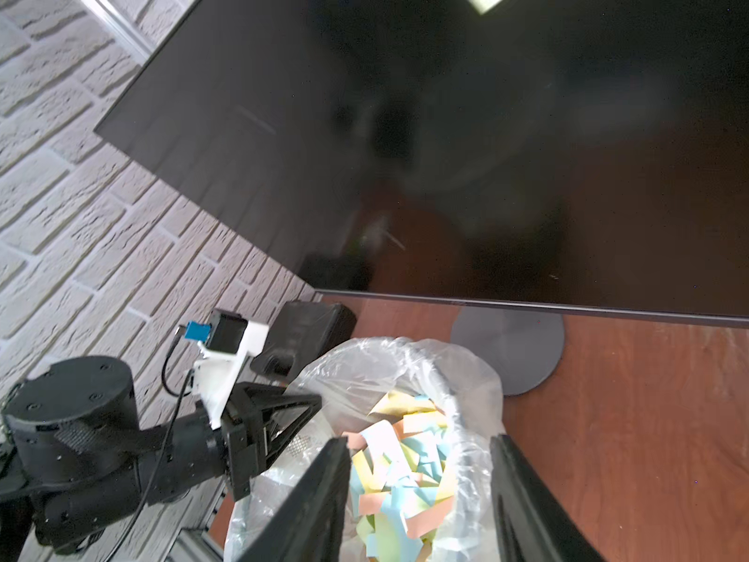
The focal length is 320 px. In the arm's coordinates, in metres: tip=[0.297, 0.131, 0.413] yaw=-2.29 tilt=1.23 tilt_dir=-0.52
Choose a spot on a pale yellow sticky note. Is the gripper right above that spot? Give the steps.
Pale yellow sticky note: at (396, 404)
Spot straight below the gripper: (596, 541)
Error right in the image ≈ -0.169 m
Error up in the image ≈ 0.118 m
Image right, in the arm's axes = (cos(yaw), sin(yaw)) = (cos(-2.29), sin(-2.29)) = (-0.659, -0.752)
Image up, in the arm's axes = (-sin(yaw), cos(yaw)) = (0.752, -0.659)
Move = error right * image right + error up * image up = -0.169 * (-0.659, -0.752) + 0.118 * (0.752, -0.659) = (0.200, 0.049) m
New position = tip + move = (0.297, 0.131) + (0.200, 0.049) = (0.497, 0.180) m
Distance to move = sqrt(0.200^2 + 0.049^2) = 0.206 m
Lined up (within 0.02 m)? 0.206 >= 0.02, so no
